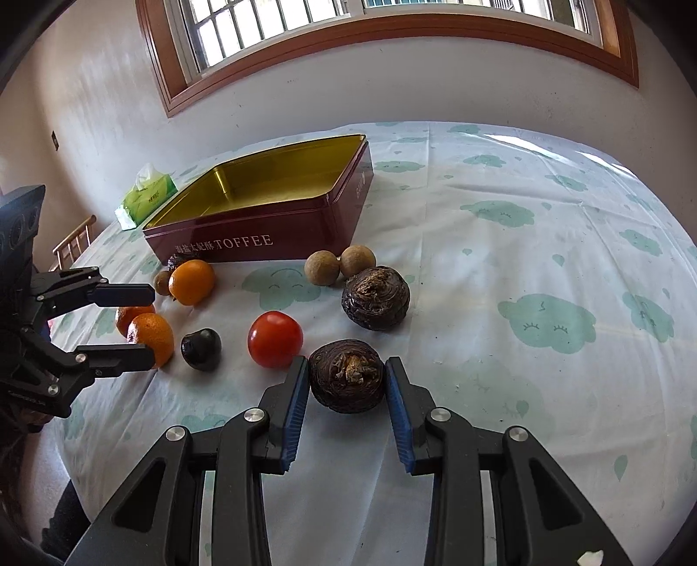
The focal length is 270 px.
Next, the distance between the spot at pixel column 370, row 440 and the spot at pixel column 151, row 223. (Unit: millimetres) 312 mm.
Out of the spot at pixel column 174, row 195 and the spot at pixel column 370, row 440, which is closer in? The spot at pixel column 370, row 440.
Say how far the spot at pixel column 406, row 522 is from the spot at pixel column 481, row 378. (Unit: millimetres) 76 mm.
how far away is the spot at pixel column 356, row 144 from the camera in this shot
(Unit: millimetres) 284 mm.
